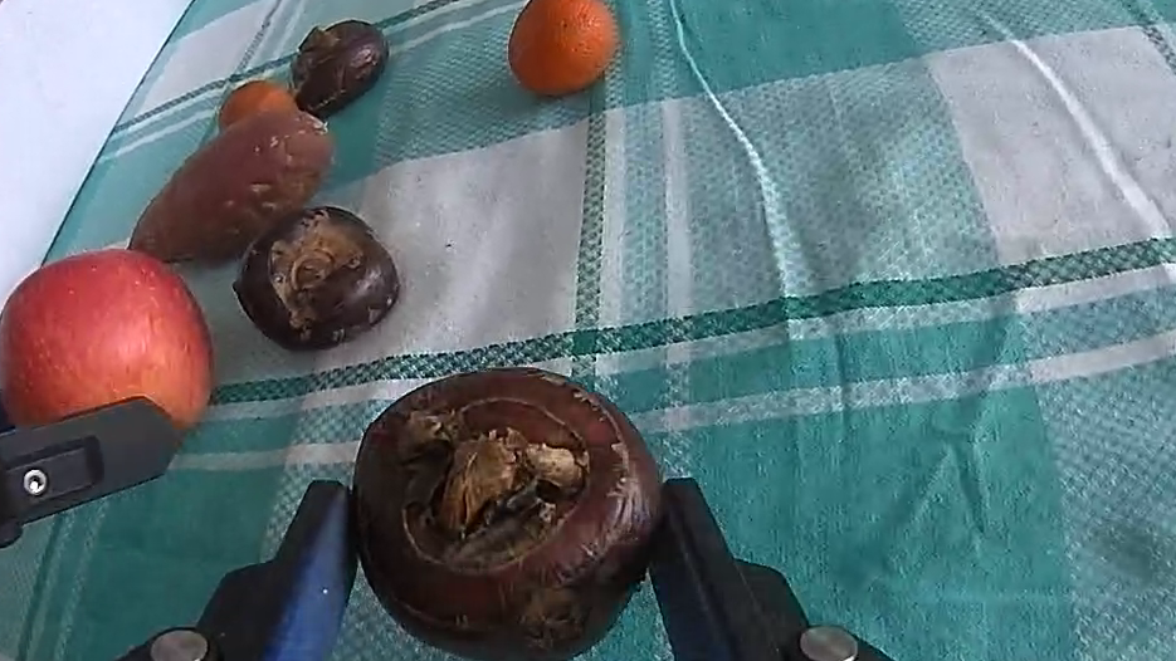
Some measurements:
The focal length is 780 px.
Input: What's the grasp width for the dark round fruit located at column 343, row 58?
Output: About 1.6 inches.
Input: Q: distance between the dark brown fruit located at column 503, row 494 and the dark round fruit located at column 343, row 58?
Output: About 8.2 inches.
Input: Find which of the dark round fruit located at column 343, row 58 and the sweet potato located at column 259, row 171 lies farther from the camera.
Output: The dark round fruit.
